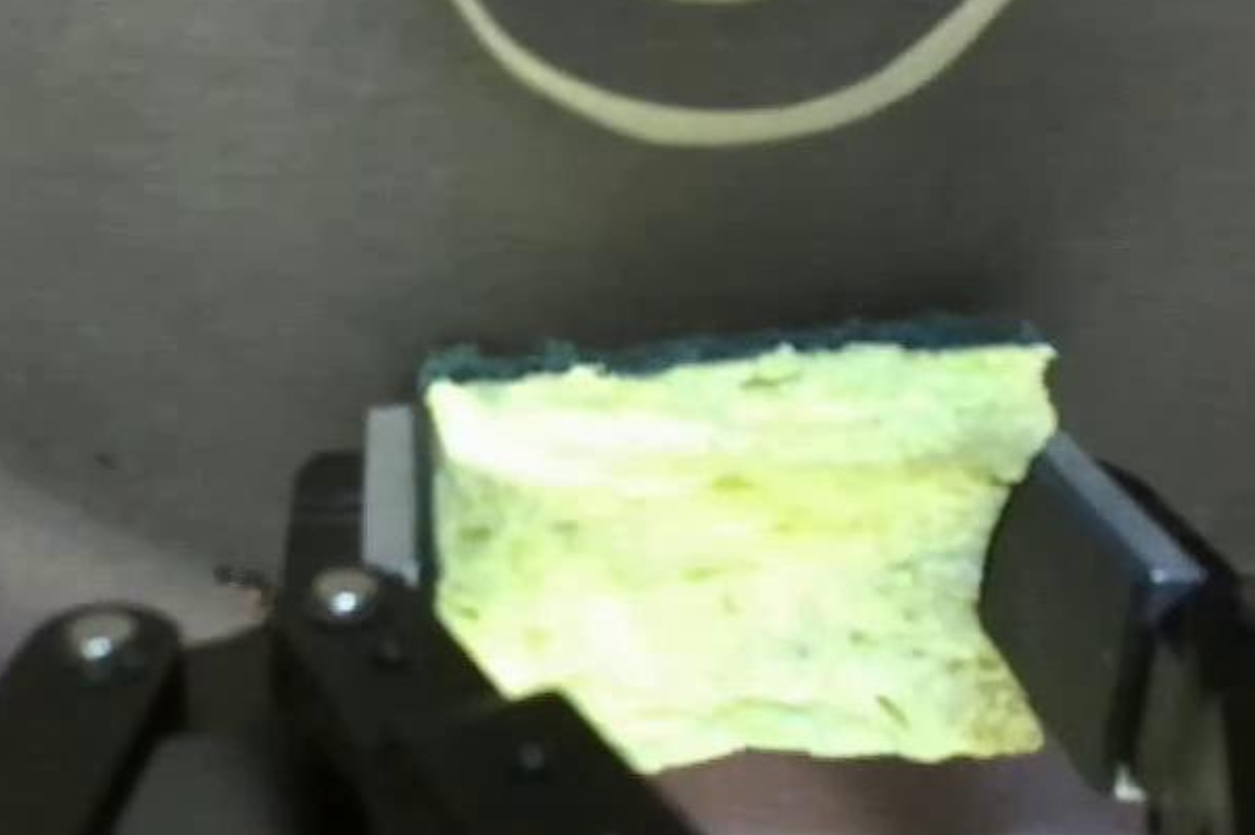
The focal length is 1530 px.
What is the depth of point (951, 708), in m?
0.161
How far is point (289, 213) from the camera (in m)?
0.157
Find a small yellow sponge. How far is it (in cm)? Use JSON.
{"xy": [713, 518], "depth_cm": 15.6}
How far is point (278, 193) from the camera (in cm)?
15.6
